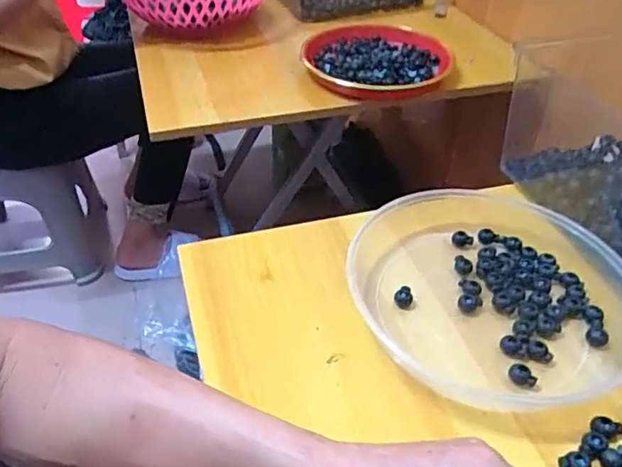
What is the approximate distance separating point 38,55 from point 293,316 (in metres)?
0.702

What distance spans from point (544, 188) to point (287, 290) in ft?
0.933

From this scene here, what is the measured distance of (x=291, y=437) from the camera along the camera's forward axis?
32.0 cm

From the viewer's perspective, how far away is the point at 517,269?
52.5cm

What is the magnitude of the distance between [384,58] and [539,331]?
0.511 m

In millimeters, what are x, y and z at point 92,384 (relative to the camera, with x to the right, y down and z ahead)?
(-138, 95, 336)

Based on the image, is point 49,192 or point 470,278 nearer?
point 470,278

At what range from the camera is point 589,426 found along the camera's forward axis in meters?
0.417

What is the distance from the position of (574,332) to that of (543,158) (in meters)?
0.239

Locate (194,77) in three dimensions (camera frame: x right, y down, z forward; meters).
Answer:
(-0.188, -0.250, 0.863)

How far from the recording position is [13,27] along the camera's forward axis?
0.803 meters

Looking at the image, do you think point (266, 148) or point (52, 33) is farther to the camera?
point (266, 148)

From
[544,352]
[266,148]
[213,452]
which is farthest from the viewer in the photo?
[266,148]

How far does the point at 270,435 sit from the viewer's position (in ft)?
1.044

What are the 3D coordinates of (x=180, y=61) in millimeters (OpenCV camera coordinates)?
(-216, -285, 886)

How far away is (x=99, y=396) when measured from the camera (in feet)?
1.089

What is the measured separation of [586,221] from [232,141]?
120.9 centimetres

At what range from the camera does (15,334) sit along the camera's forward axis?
0.343m

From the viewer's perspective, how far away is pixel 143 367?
352 mm

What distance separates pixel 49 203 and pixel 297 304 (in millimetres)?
744

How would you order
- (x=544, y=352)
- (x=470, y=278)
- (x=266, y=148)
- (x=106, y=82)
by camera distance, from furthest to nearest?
(x=266, y=148), (x=106, y=82), (x=470, y=278), (x=544, y=352)

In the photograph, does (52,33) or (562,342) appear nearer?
(562,342)

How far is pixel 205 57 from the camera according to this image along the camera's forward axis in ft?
2.905
